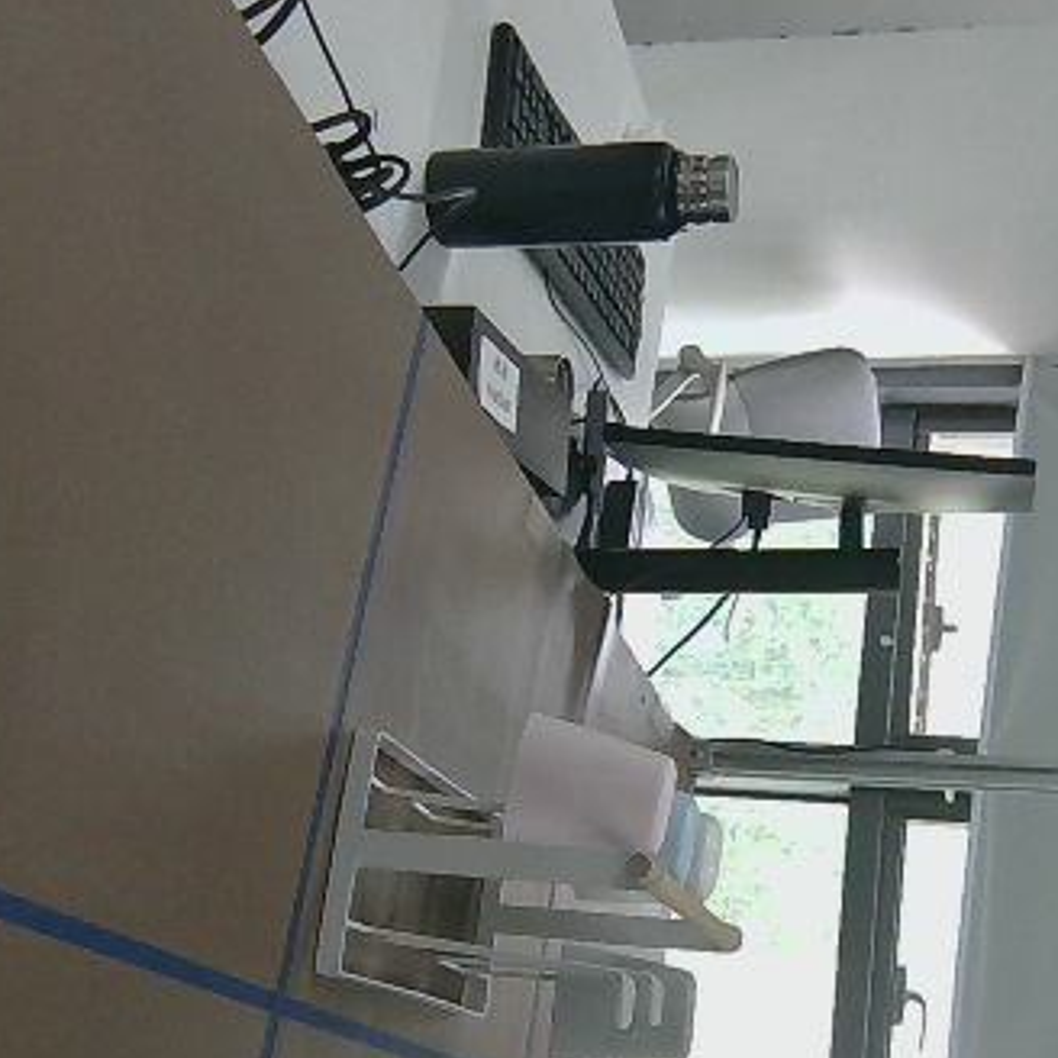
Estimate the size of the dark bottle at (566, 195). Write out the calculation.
Real size ≈ 22.7 cm
Edge pixels: (427, 201), (733, 188)
Size in pixels = sqrt((733 - 427)^2 + (201 - 188)^2) = 306 px
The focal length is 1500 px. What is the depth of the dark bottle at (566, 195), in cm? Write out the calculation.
Distance = focal length * real size / size in pixels = 1500 * 22.7 / 306 = 111.3 cm
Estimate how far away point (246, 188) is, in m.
0.673
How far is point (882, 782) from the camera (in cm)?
153.2
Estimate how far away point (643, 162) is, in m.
1.073
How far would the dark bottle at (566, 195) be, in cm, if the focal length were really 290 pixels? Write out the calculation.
Distance = focal length * real size / size in pixels = 290 * 22.7 / 306 = 21.5 cm
